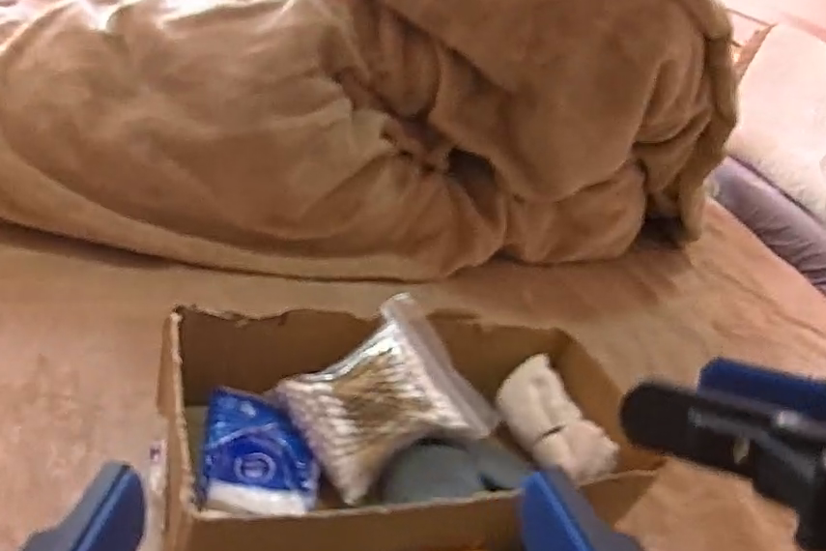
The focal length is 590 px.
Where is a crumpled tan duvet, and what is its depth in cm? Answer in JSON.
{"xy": [237, 76], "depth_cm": 39.4}
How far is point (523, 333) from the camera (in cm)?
36.1
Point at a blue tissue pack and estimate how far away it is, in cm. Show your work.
Position in the image: (256, 453)
Opposite edges: (201, 446), (317, 465)
Size in the image = sqrt((317 - 201)^2 + (465 - 446)^2) = 118 px
Physical size: about 5.9 cm
Depth = focal length * physical size / size in the image = 590 * 5.9 / 118 = 29.5 cm
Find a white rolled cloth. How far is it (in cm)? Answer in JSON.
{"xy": [555, 415], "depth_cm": 33.5}
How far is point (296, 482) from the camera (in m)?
0.28
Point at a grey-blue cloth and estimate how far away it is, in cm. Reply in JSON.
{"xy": [440, 468], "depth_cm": 28.6}
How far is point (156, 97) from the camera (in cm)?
40.2
